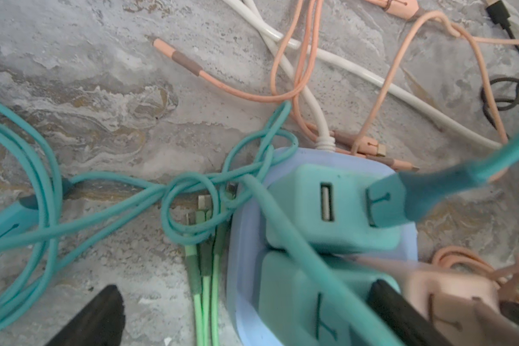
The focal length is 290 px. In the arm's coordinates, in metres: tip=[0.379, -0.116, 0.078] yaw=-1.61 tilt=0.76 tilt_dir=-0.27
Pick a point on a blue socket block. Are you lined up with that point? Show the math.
Blue socket block: pixel (244, 314)
Spot straight below the gripper: (224, 277)
Gap right in the picture ≈ 0.008 m
Gap up in the picture ≈ -0.013 m
Picture right, in the arm's axes = (cos(yaw), sin(yaw)) = (cos(-1.61), sin(-1.61)) = (-0.039, -0.999)
Picture up, in the arm's axes = (-sin(yaw), cos(yaw)) = (0.999, -0.039)
Move = gap right × picture right + gap up × picture up = 0.008 × (-0.039, -0.999) + (-0.013) × (0.999, -0.039) = (-0.013, -0.007) m
Target = tip + move = (0.379, -0.116) + (-0.013, -0.007) = (0.366, -0.123) m
Distance to move = √((-0.013)² + (-0.007)²) = 0.015 m
Lined up (within 0.02 m)? 0.015 < 0.02, so yes
